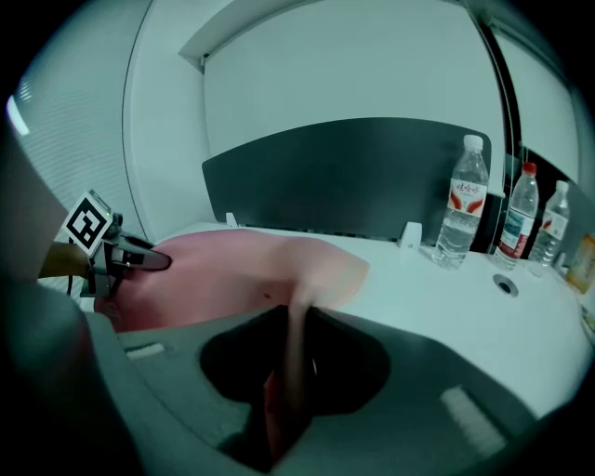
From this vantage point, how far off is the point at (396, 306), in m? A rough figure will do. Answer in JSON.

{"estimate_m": 0.15}

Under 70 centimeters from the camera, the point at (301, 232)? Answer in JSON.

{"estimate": true}

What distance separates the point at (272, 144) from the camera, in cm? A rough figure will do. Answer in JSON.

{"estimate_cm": 29}

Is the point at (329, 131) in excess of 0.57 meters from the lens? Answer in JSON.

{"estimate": false}

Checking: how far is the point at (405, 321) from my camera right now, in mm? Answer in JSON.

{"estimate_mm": 128}

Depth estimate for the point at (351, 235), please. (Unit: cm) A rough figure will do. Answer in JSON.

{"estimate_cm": 33}

